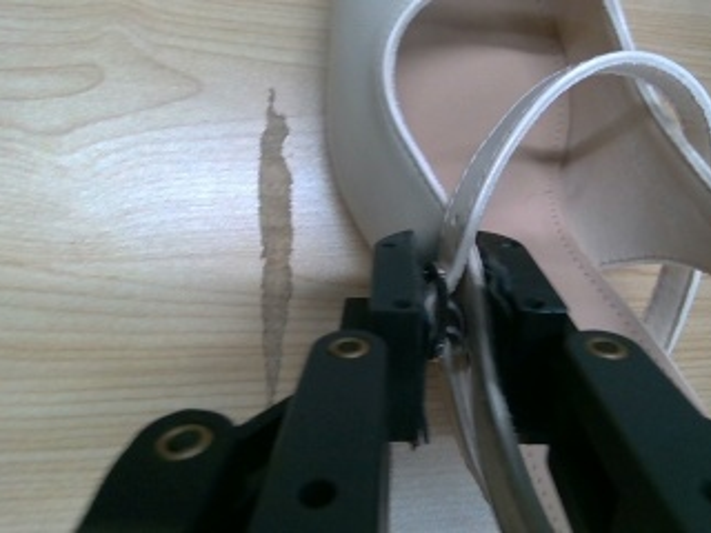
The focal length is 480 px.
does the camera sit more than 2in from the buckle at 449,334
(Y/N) Y
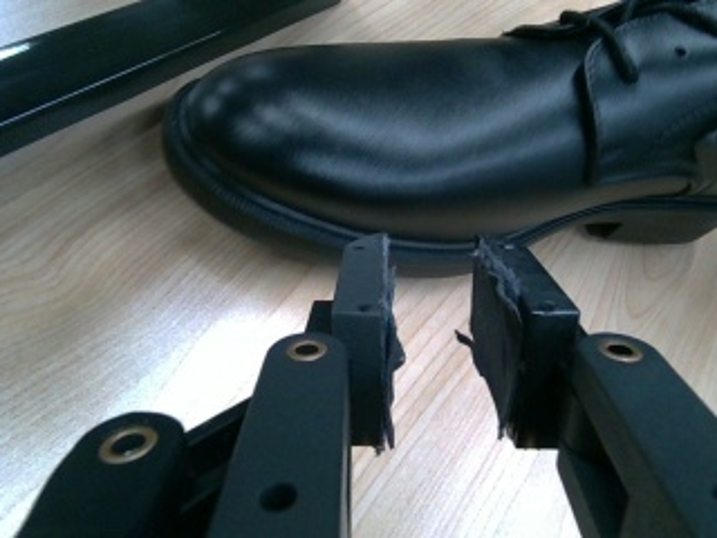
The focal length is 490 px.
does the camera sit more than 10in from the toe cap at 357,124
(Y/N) N
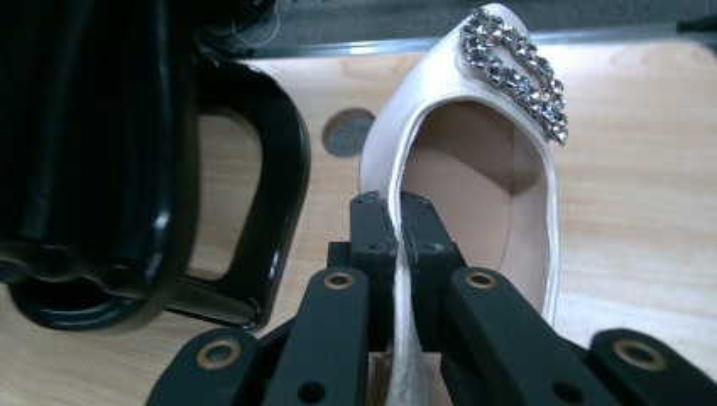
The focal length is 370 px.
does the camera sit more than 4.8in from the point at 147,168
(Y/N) Y
